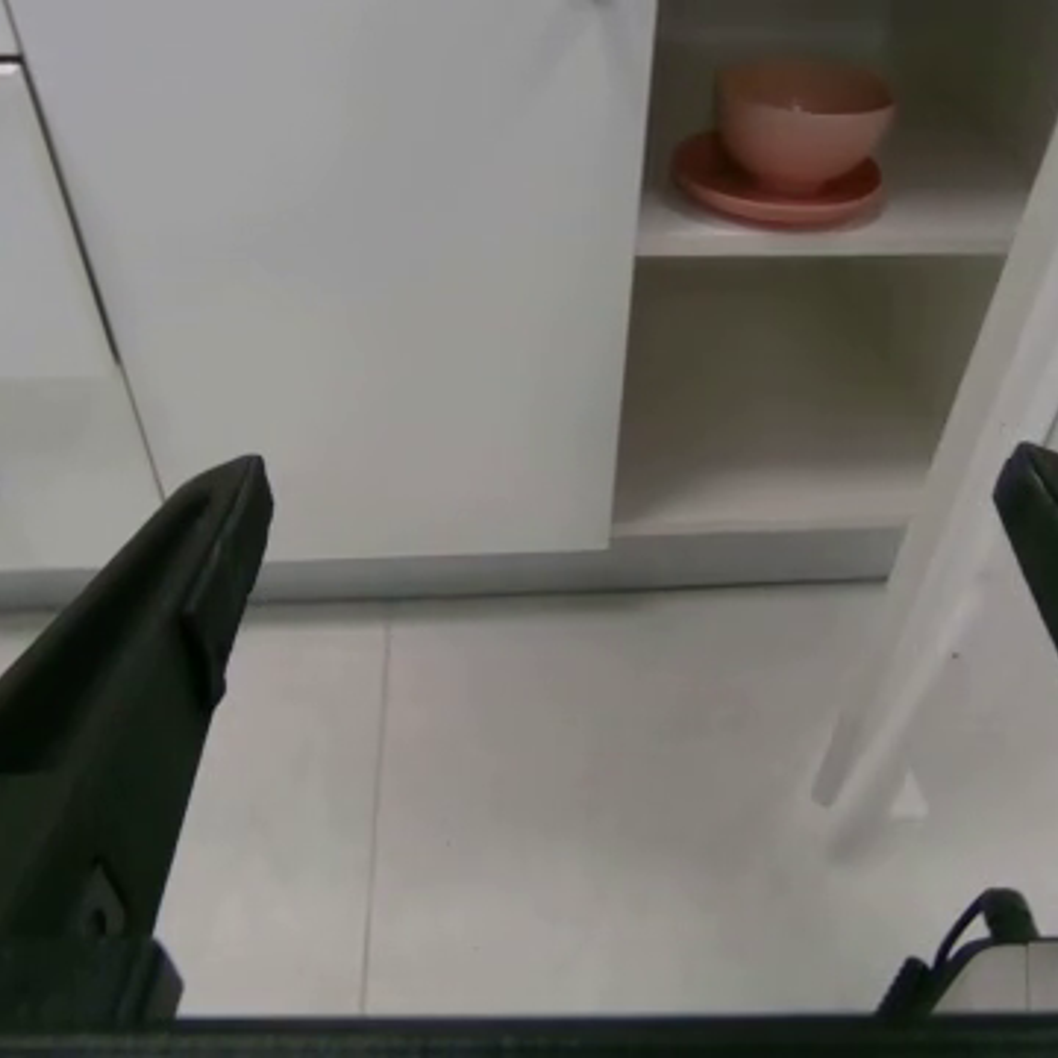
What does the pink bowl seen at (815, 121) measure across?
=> roughly 12.7 centimeters
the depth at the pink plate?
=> roughly 76.8 centimeters
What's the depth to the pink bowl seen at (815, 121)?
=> roughly 72.0 centimeters
